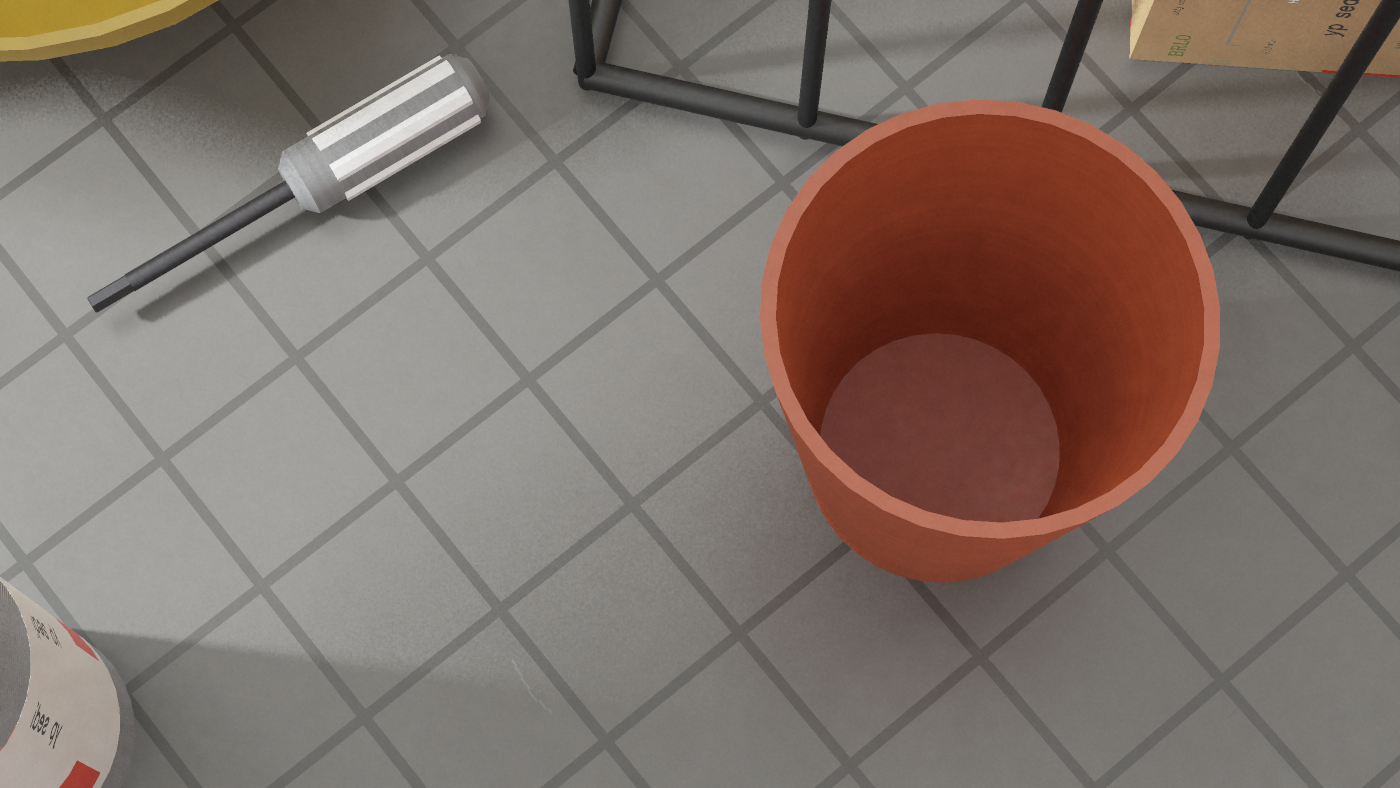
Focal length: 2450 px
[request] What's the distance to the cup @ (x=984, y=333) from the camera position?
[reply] about 556 mm
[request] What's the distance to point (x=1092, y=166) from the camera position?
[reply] about 474 mm
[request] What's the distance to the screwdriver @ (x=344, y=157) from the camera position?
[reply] about 559 mm
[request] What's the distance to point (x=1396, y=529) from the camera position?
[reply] about 553 mm
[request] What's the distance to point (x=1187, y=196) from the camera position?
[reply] about 567 mm
